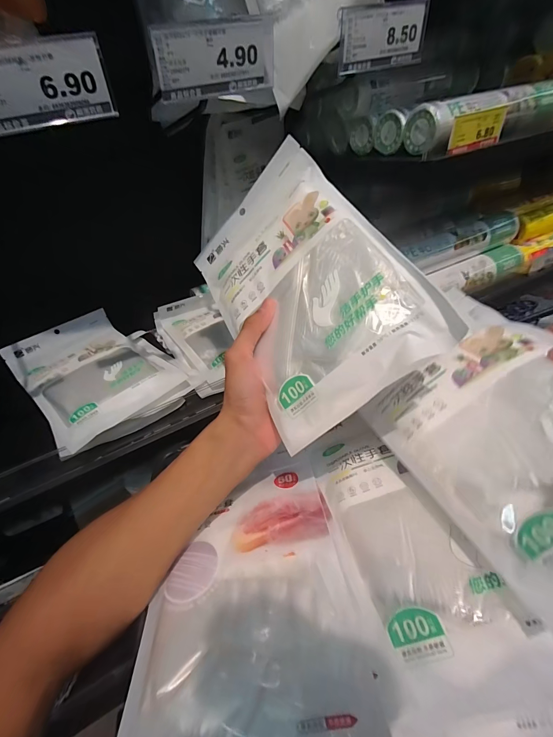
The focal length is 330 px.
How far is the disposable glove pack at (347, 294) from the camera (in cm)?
30.2
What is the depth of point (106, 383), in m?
0.440
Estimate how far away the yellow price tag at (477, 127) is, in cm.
41.5
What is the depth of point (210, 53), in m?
0.255
